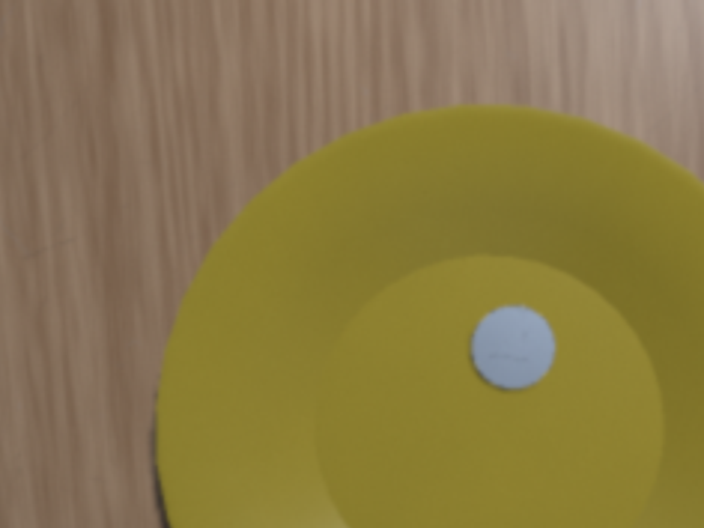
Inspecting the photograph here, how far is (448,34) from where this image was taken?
0.817ft

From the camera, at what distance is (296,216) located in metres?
0.24

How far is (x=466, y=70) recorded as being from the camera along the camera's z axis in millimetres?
249

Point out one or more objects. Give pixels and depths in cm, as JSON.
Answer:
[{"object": "coin", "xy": [514, 347], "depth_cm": 24.3}, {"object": "plate", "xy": [460, 487], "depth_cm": 24.8}]

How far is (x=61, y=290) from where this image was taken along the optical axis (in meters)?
0.27
